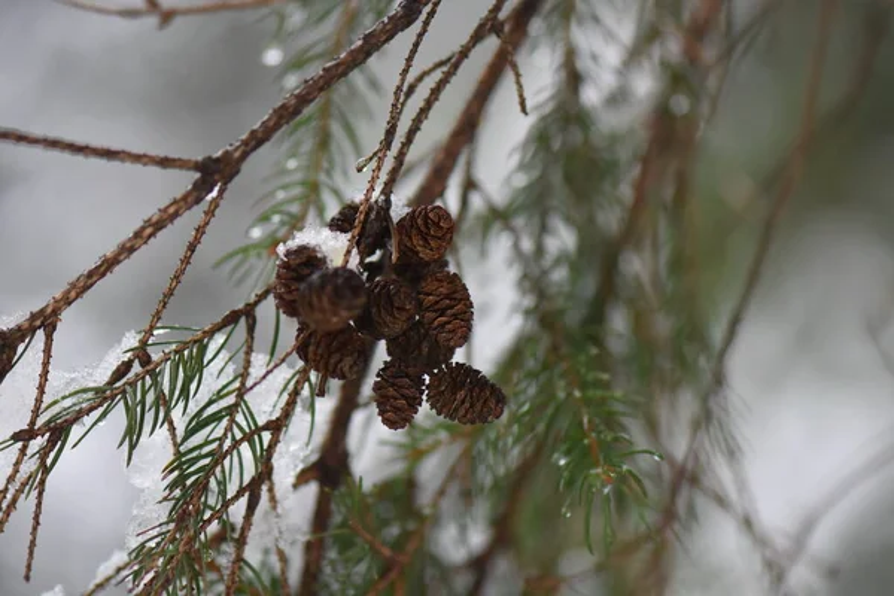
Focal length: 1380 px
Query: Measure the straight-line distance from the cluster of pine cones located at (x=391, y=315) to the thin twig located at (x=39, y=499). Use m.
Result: around 0.111m
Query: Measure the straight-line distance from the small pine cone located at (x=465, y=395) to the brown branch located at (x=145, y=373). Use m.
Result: around 0.096m
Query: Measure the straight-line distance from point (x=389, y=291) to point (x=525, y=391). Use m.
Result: around 0.139m
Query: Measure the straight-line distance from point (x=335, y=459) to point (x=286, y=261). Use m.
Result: around 0.130m
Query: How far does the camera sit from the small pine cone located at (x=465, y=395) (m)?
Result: around 0.420m
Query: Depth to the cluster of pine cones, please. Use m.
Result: around 0.402m
